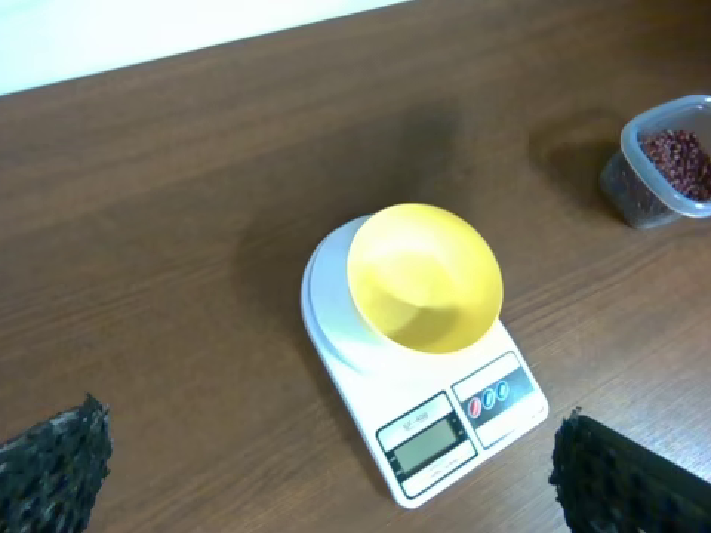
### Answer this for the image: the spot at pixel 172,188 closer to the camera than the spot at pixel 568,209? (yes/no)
yes

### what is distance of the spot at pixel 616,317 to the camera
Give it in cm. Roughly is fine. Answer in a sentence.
The distance between the lens and the spot at pixel 616,317 is 48 cm.

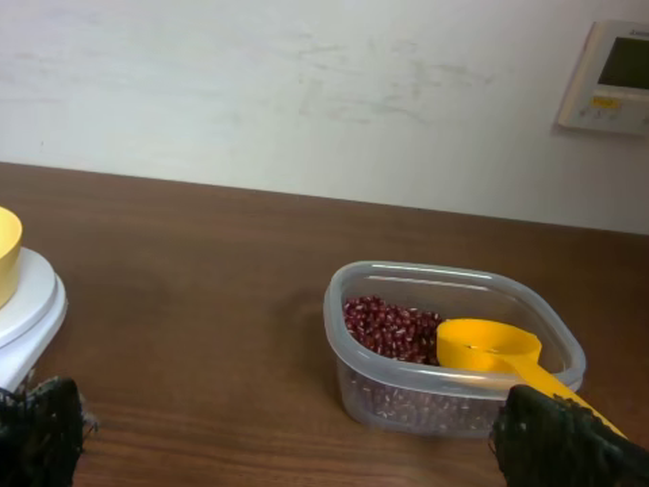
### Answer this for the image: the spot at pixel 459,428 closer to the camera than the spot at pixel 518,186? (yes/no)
yes

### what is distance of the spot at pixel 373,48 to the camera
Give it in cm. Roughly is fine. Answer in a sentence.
The distance between the lens and the spot at pixel 373,48 is 54 cm.

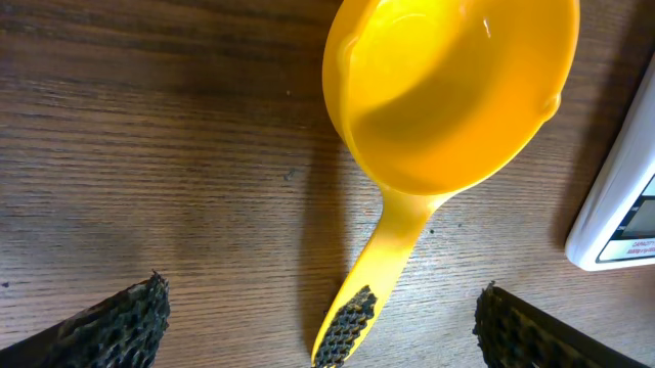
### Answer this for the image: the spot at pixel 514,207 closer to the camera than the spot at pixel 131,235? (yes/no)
no

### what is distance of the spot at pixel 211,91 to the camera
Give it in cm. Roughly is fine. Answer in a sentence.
The distance between the lens and the spot at pixel 211,91 is 9 cm.

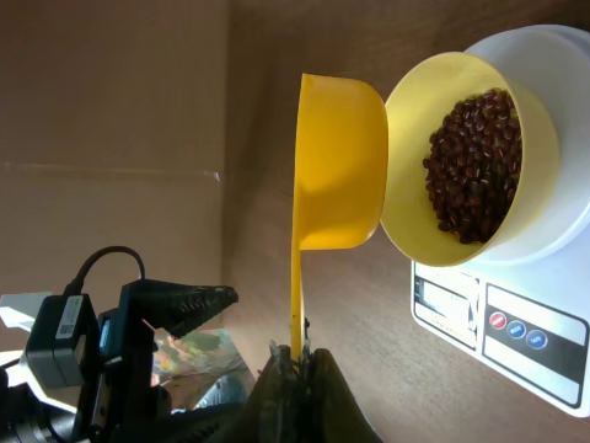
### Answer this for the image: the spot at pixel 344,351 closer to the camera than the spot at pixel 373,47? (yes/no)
no

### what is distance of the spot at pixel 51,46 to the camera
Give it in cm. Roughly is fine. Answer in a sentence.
The distance between the lens and the spot at pixel 51,46 is 80 cm.

